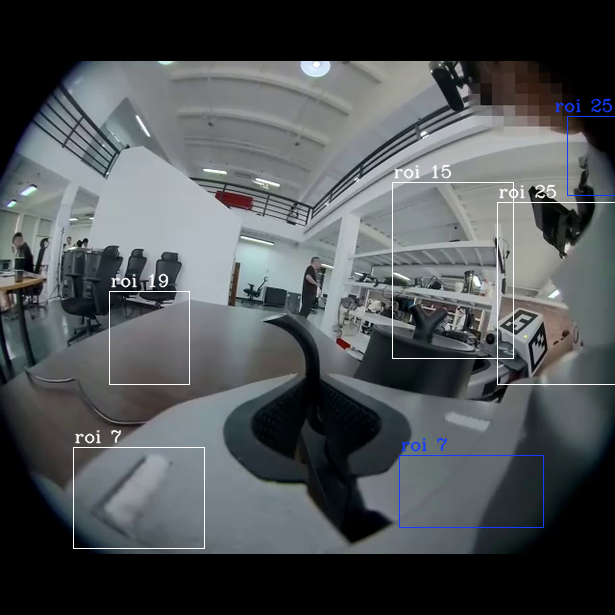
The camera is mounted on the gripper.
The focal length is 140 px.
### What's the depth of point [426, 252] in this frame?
3.7 ft

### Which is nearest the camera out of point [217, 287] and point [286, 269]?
point [217, 287]

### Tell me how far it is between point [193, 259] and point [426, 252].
10.5 ft

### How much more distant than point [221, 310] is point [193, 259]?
4.3 ft

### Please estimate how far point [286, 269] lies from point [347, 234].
9.5 ft

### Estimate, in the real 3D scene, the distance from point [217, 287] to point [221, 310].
6.6 ft

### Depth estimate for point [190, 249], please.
6.4 ft

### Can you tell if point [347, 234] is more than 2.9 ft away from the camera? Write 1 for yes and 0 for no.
1

